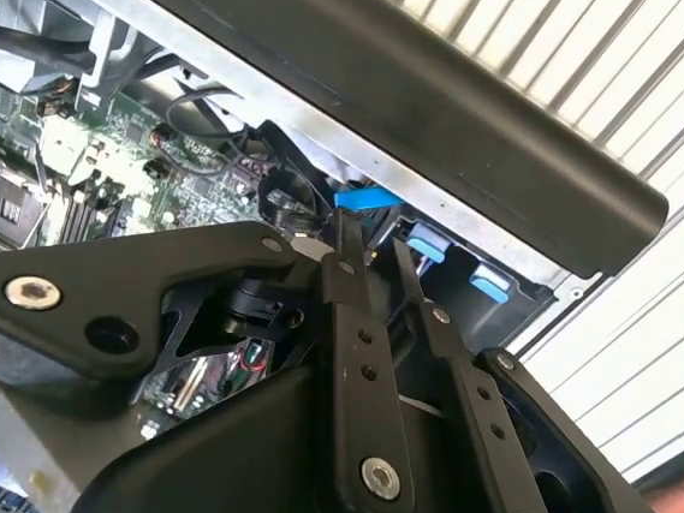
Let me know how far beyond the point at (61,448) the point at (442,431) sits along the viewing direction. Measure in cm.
2.6 cm farther.
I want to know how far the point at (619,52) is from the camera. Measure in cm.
I'd estimate 27.4 cm.
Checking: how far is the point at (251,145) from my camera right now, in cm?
Maybe 32.7 cm.
